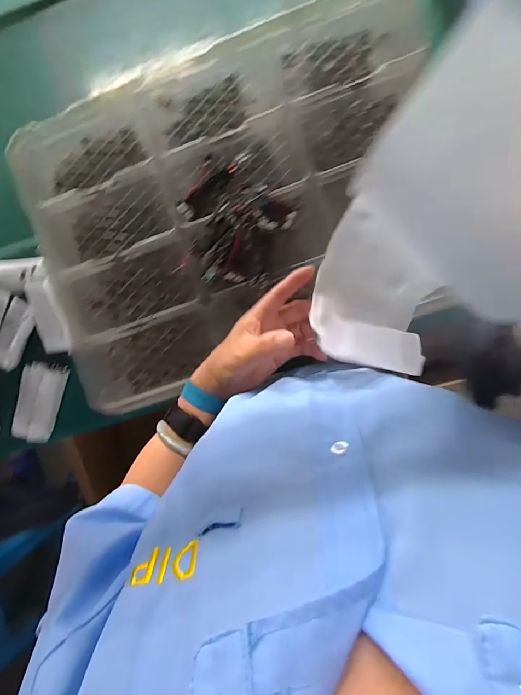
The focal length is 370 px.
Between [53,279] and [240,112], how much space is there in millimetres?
341

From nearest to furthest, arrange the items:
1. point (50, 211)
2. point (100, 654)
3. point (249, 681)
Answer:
1. point (249, 681)
2. point (100, 654)
3. point (50, 211)

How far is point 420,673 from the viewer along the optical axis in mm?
133

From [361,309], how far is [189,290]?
0.234 m

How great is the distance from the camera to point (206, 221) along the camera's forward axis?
18.20 inches

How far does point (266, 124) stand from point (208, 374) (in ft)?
1.106

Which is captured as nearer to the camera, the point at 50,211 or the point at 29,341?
the point at 50,211

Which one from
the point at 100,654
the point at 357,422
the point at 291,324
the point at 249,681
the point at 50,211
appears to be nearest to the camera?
the point at 249,681

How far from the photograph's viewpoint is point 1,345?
0.625 m

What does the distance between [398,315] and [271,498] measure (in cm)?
24.6

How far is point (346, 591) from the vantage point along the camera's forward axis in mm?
154

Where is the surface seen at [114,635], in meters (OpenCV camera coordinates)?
(-0.079, 0.155, 0.199)

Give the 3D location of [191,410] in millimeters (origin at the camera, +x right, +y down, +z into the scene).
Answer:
(-71, 66, 384)

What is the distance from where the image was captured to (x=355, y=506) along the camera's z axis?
0.669 ft

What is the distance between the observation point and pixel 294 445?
257 mm

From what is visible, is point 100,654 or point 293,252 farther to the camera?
point 293,252

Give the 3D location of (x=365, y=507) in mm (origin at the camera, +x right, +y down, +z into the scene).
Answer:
(58, 87, 202)

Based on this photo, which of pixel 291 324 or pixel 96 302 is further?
pixel 96 302

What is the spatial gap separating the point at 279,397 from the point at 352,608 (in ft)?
0.588

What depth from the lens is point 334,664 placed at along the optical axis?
0.145 metres

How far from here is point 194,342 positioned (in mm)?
494

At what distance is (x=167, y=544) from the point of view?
23.6cm

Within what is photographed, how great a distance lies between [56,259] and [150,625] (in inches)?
18.37
